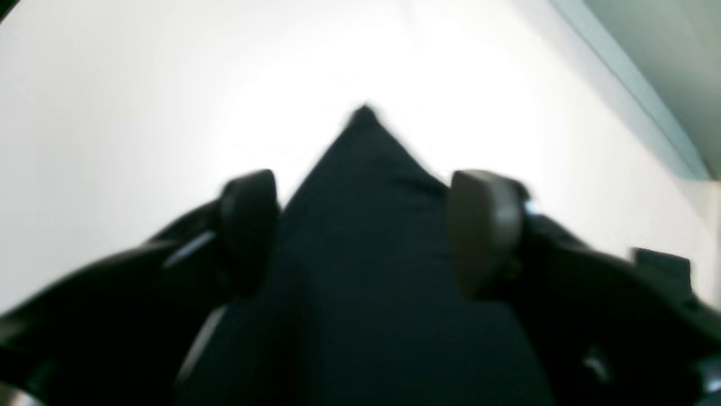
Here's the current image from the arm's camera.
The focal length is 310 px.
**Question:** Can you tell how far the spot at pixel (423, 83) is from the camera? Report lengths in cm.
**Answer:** 31.4 cm.

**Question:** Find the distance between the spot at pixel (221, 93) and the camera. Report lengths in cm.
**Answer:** The camera is 22.9 cm from the spot at pixel (221, 93).

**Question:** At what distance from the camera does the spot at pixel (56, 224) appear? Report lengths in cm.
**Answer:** Maybe 18.3 cm.

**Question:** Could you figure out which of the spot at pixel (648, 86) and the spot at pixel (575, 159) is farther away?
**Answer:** The spot at pixel (648, 86), by depth.

